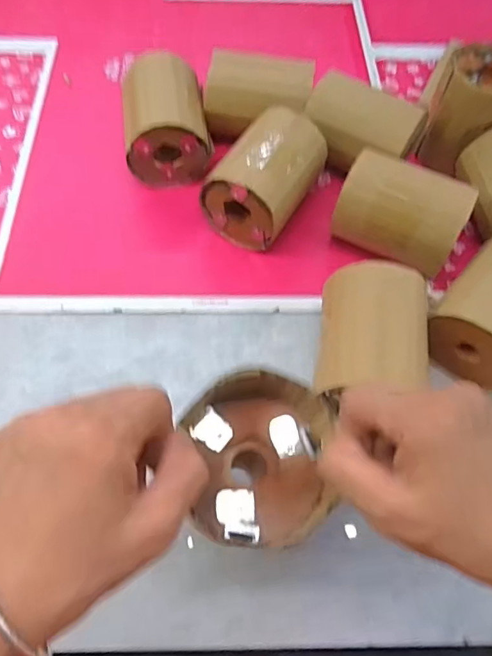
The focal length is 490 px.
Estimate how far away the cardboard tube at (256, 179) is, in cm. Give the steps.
Edge pixels: (308, 117), (222, 237)
Real size ≈ 14.6 cm
Size in pixels = √((308 - 222)² + (237 - 117)²) = 148 px
Depth = focal length · real size / size in pixels = 490 · 14.6 / 148 = 48.3 cm
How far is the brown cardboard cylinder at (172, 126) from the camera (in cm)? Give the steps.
Edge pixels: (160, 51), (172, 185)
Real size ≈ 14.5 cm
Size in pixels = √((172 - 160)² + (185 - 51)²) = 135 px
Depth = focal length · real size / size in pixels = 490 · 14.5 / 135 = 52.6 cm
